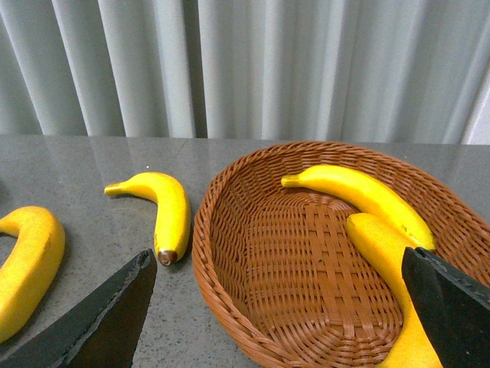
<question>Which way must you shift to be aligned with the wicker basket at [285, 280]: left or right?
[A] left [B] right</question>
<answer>B</answer>
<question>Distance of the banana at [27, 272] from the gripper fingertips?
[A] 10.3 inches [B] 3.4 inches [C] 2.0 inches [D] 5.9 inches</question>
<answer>A</answer>
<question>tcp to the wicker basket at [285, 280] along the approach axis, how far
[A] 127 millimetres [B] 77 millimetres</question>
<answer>A</answer>
